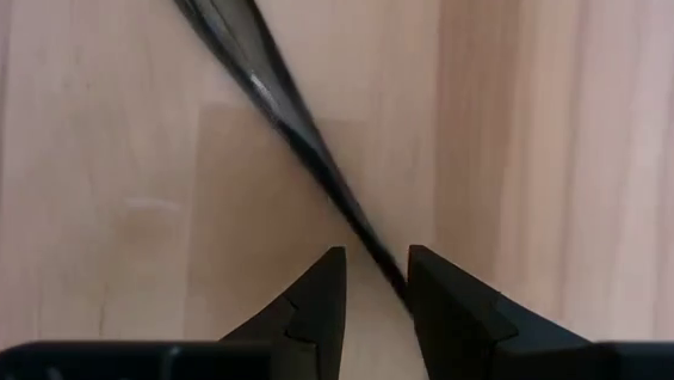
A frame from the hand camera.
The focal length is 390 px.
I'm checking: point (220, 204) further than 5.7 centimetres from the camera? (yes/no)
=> yes
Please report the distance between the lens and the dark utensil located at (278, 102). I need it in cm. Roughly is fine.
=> 11 centimetres
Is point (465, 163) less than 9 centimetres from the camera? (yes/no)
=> no
